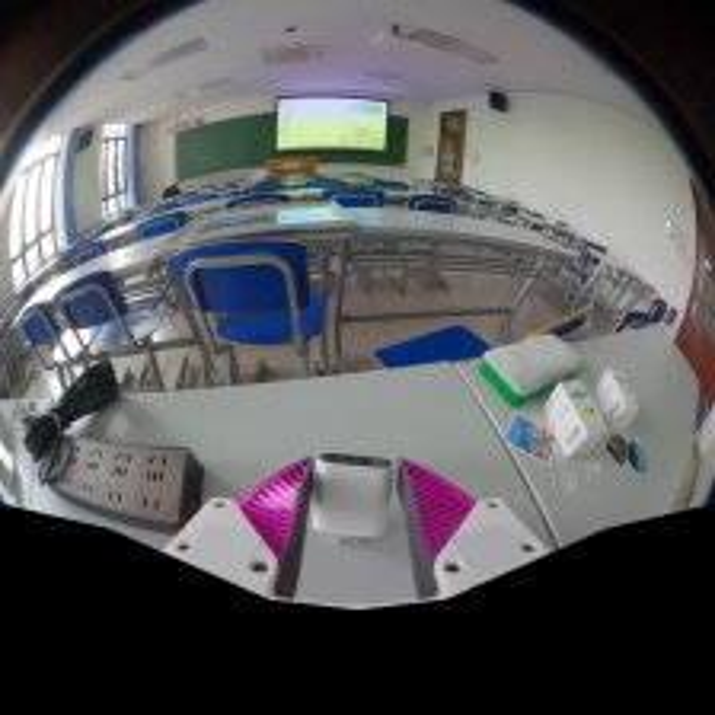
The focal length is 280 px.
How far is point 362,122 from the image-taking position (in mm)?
4776

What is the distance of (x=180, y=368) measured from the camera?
128.3 centimetres

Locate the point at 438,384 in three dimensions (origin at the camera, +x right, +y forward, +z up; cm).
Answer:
(8.9, 29.7, -3.1)

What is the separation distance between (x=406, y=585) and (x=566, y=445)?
0.208 meters

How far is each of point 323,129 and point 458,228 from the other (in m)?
6.111

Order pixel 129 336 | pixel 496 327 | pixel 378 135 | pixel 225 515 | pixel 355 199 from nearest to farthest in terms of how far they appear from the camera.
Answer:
pixel 225 515, pixel 129 336, pixel 355 199, pixel 496 327, pixel 378 135

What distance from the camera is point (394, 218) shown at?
927mm

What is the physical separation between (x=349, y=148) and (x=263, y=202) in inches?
221.62

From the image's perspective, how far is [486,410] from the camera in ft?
0.883

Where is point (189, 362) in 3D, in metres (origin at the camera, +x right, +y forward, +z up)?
(-0.984, 1.427, -0.035)

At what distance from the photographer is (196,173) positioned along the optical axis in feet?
14.622

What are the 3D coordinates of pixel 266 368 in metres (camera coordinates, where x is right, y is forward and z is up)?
(-0.479, 1.414, -0.064)

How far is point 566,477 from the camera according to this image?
7.72 inches

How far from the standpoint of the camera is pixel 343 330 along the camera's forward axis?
1.738 m

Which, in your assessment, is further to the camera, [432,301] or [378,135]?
[378,135]

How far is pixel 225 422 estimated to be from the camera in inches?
9.40

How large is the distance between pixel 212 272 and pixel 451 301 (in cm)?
186.4

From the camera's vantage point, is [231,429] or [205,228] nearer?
[231,429]

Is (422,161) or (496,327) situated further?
(422,161)

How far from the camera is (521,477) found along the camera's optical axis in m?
0.209

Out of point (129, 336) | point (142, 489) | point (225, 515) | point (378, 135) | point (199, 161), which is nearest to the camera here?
point (225, 515)

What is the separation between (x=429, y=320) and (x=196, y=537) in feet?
6.360

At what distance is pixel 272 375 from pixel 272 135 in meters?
6.059
